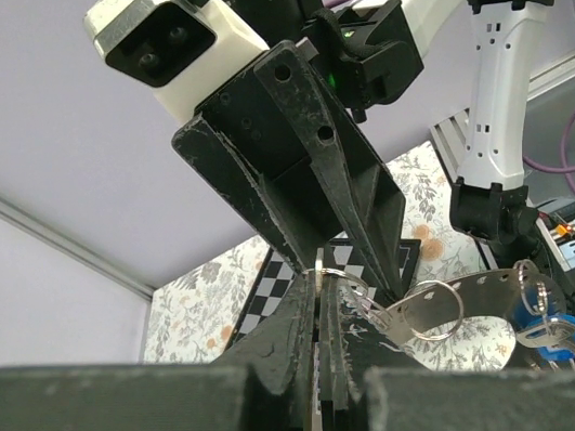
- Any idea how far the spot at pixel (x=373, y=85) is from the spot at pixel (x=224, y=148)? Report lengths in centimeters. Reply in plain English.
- Measured point to point, the spot at pixel (x=373, y=85) and the spot at pixel (x=224, y=148) are 14.7 centimetres apart.
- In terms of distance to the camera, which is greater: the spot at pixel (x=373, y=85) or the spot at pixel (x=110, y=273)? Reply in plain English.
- As for the spot at pixel (x=373, y=85) and the spot at pixel (x=110, y=273), the farther away is the spot at pixel (x=110, y=273).
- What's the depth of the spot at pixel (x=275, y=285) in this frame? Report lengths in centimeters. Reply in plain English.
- From the look of it, the spot at pixel (x=275, y=285) is 83.8 centimetres from the camera.
